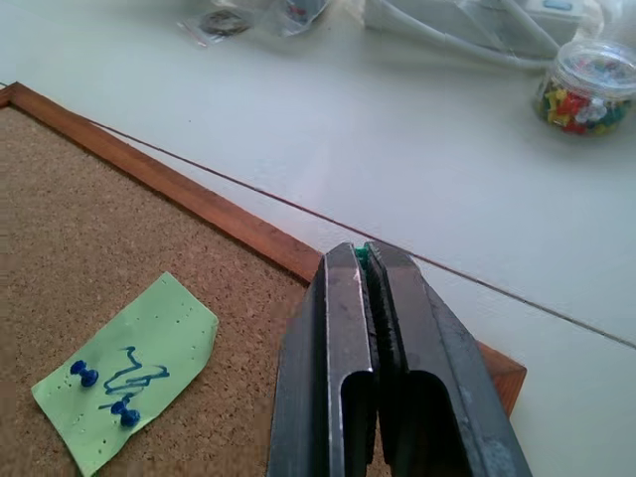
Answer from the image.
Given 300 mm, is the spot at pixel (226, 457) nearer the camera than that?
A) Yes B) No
A)
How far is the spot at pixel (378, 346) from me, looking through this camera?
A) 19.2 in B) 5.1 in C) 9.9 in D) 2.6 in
D)
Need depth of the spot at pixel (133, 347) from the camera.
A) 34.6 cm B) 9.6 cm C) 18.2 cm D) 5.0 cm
C)
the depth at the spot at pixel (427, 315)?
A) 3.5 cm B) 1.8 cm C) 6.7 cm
C)
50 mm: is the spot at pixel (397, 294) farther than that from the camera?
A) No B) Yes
B)
